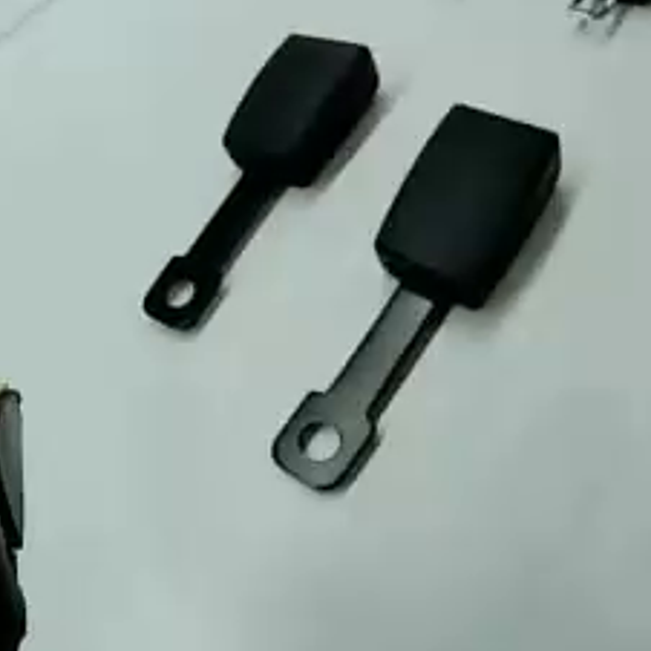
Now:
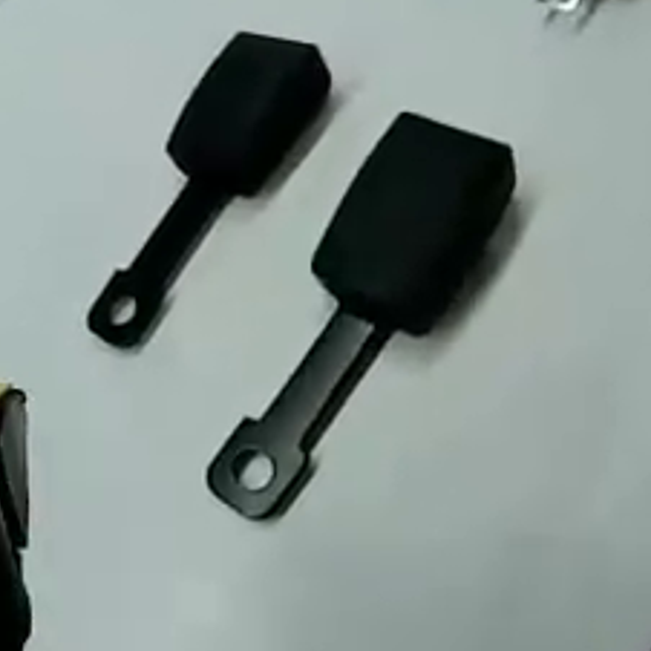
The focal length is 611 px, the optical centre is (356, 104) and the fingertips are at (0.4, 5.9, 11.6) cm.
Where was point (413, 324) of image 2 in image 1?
[471, 298]
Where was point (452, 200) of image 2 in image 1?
[505, 184]
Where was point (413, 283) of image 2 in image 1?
[474, 259]
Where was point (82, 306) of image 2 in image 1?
[138, 291]
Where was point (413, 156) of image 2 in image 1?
[467, 144]
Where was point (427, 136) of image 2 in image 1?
[480, 126]
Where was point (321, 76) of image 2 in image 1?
[370, 76]
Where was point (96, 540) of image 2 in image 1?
[156, 516]
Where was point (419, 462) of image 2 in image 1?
[477, 430]
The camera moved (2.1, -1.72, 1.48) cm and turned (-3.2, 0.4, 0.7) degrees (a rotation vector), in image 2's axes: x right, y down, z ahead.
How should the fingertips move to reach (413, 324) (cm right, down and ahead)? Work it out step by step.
In image 1: (471, 298)
Lens distortion: small
With the camera's turn undone = (471, 298) rotated by (3.2, -0.4, -0.7) degrees = (467, 259)
Disparity in y = 259 - 324 = -65 px
Pixels from centre = 259 - 104 = 155 px
Depth = (focal length · move down - pixels from centre · move ahead) / disparity = (611 · (-1.72) - 155 · 1.48) / (-65) = (-1050.92 - 229.4) / (-65) = -1280.32 / (-65) = 19.7 cm
Right of the camera ≈ 1.9 cm
Down from the camera ≈ 7.4 cm
Offset = (right, down, depth) - fingertips = (1.9, 7.4, 19.7) - (0.4, 5.9, 11.6) = (1.5, 1.5, 8.1) cm
Between the fingers? no
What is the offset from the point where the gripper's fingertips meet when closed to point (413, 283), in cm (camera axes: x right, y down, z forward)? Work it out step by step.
In image 1: (474, 259)
Lens distortion: small
With the camera's turn undone = (474, 259) rotated by (3.2, -0.4, -0.7) degrees = (470, 222)
Disparity in y = 222 - 283 = -61 px
Pixels from centre = 222 - 104 = 118 px
Depth = (focal length · move down - pixels from centre · move ahead) / disparity = (611 · (-1.72) - 118 · 1.48) / (-61) = (-1050.92 - 174.64) / (-61) = -1225.56 / (-61) = 20.1 cm
Right of the camera = (x - centre x) · depth / focal length = (413 - 356) · 20.1 / 611 = 1.9 cm
Down from the camera = (y - centre y) · depth / focal length = (283 - 104) · 20.1 / 611 = 5.9 cm
Offset = (right, down, depth) - fingertips = (1.9, 5.9, 20.1) - (0.4, 5.9, 11.6) = (1.5, 0.0, 8.5) cm
Between the fingers? no
